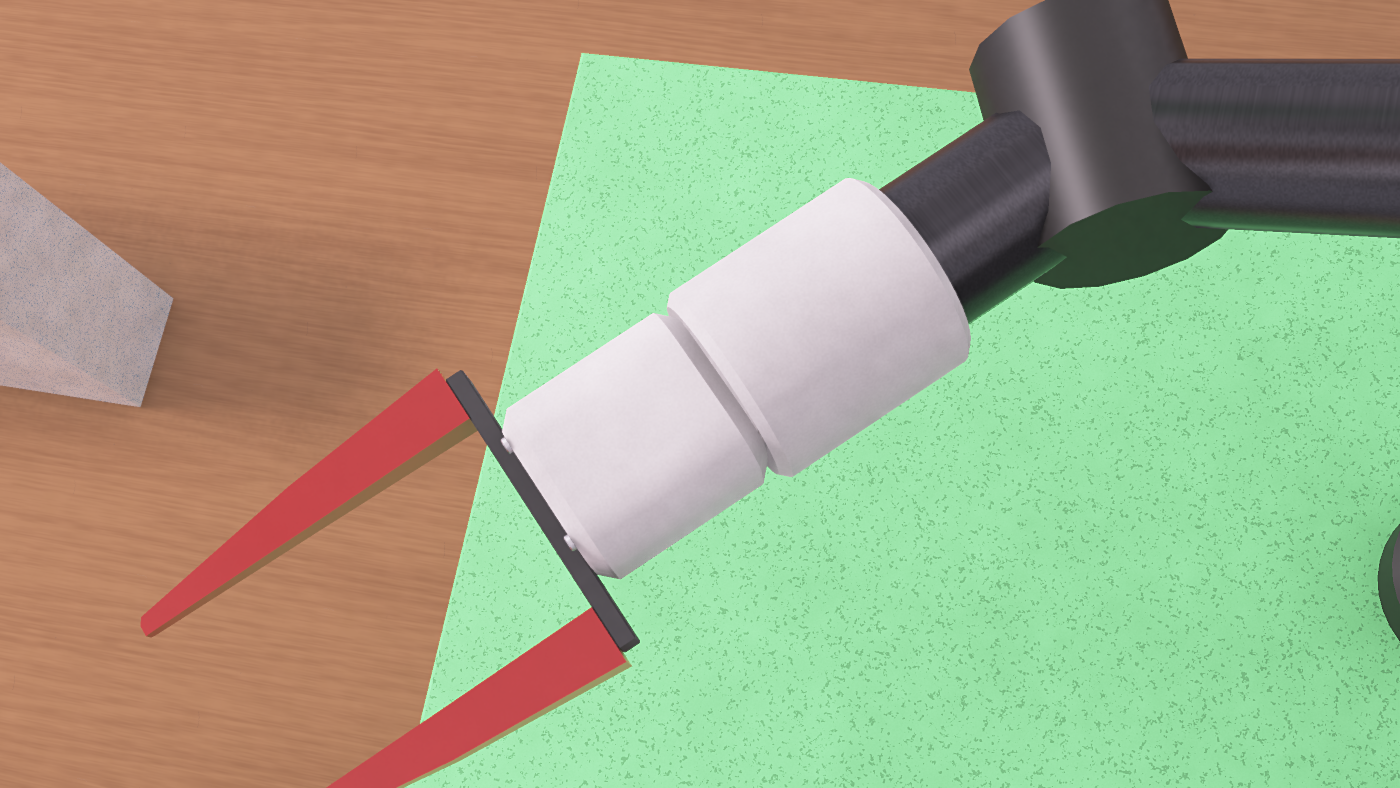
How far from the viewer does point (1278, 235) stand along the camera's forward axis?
0.78 m

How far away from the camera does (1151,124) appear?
47.1 centimetres

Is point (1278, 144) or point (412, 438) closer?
point (1278, 144)

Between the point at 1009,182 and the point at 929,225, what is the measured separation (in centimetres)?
2.6

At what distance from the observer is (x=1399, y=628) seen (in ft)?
2.31

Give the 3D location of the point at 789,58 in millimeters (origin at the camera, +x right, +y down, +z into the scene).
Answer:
(101, -380, 1873)

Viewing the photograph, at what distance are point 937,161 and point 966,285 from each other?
1.55 inches

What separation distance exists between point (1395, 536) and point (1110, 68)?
1.076 feet

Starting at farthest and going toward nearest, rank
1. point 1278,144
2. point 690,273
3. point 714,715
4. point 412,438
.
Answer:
point 690,273 → point 714,715 → point 412,438 → point 1278,144

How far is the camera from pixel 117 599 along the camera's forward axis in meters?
1.80

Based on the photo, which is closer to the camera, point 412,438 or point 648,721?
point 412,438

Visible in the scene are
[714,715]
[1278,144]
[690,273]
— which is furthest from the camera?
[690,273]

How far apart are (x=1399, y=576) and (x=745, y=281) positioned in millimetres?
373

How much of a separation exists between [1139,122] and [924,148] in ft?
1.16

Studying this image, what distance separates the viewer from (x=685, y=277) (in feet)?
2.70

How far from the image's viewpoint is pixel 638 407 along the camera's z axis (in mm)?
468

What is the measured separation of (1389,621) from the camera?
71.3cm

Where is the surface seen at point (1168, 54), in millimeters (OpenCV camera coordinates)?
(137, -99, 485)

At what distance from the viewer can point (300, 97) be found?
196.1cm

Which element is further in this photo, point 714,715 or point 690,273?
point 690,273

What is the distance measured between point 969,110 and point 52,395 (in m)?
1.39

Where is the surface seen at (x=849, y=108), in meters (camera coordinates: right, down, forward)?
(0.076, -0.144, 0.836)

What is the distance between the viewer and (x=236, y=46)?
2.00 meters
